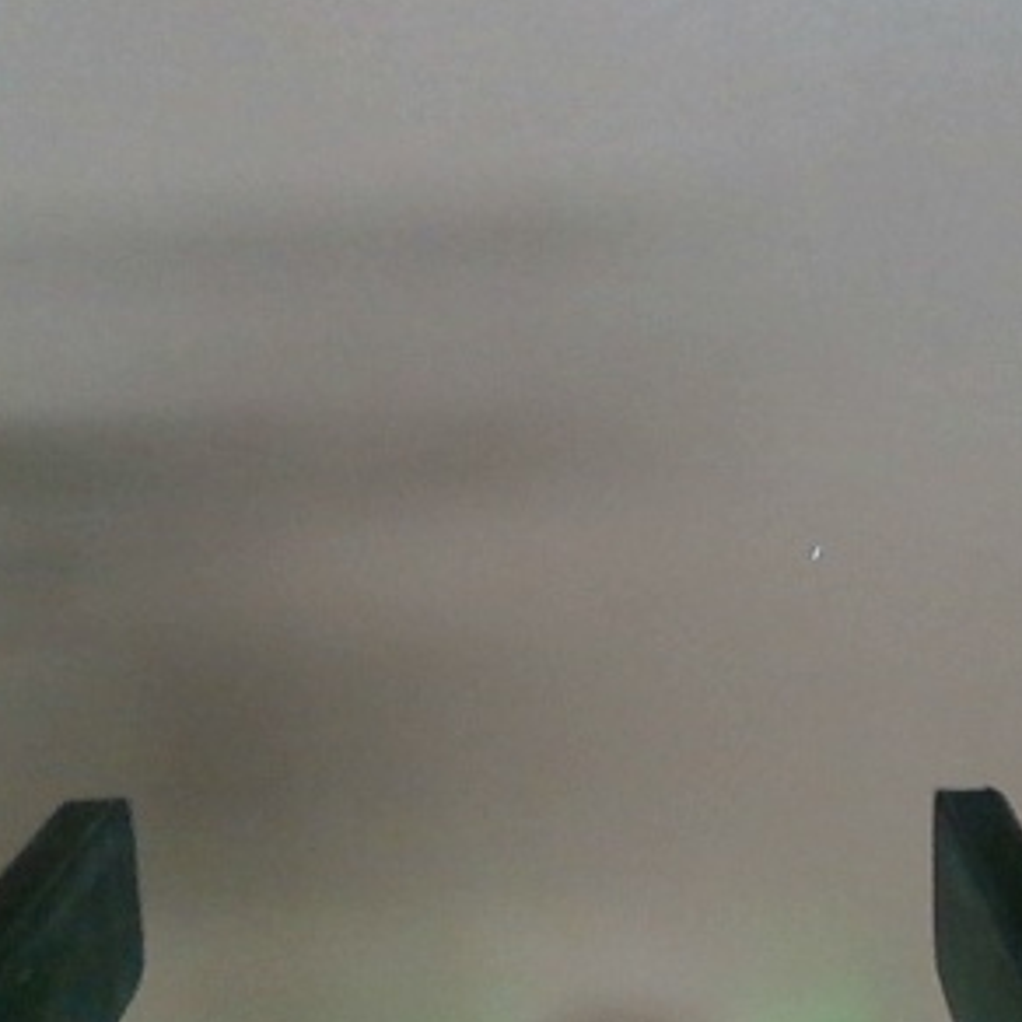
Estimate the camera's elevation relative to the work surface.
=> roughly 0.608 m
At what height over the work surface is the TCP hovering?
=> roughly 0.463 m
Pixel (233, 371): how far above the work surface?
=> roughly 0.000 m
